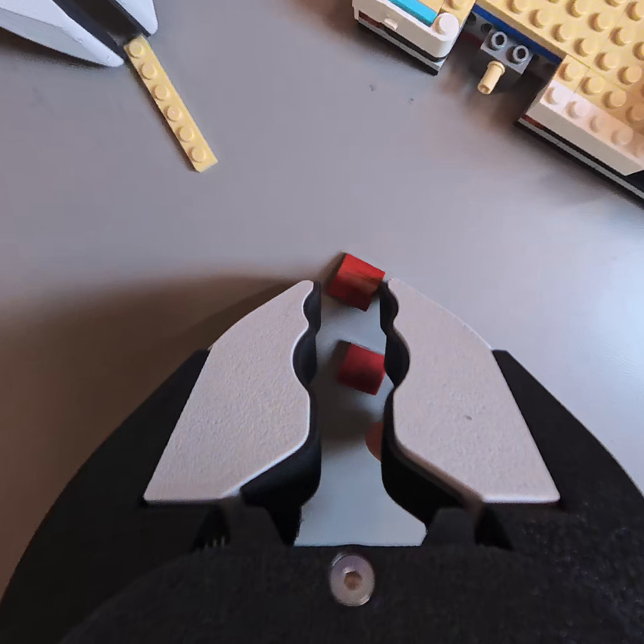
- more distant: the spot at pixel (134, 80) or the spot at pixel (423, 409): The spot at pixel (134, 80).
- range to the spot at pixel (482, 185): 135 millimetres.
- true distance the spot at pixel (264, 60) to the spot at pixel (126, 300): 103 millimetres.
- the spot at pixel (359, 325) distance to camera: 148 millimetres.
